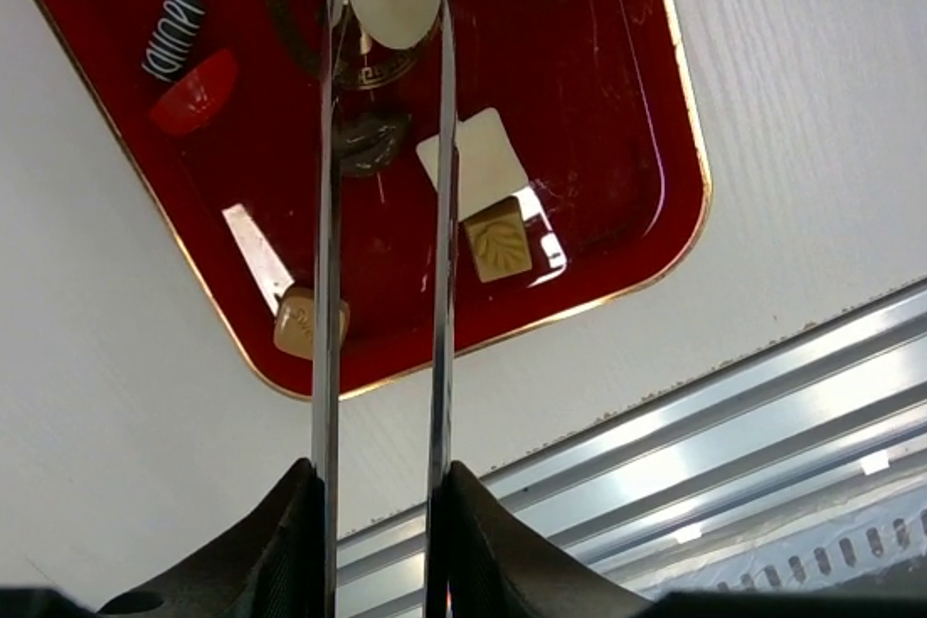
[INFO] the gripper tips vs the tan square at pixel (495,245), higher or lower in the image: lower
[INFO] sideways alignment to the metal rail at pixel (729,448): 14.4 centimeters to the right
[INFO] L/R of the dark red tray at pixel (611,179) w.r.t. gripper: right
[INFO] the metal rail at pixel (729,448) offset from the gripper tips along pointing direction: 7.7 centimeters
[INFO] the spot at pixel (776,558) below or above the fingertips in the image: below
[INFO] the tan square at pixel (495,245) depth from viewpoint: 22.0 centimeters
